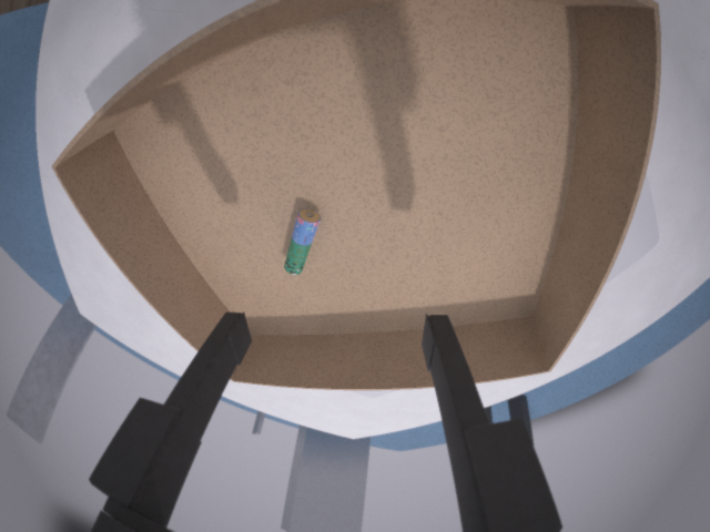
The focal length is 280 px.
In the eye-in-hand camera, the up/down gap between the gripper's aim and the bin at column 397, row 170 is 7.7 centimetres up.
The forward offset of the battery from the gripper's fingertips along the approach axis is 4.8 centimetres.
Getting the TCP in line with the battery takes 2.4 centimetres left and 3.2 centimetres up.
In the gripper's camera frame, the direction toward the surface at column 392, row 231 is up.
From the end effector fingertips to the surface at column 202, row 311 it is 15.4 centimetres.
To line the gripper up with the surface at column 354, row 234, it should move 0.9 centimetres right and 3.2 centimetres up.
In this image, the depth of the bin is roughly 15.0 centimetres.
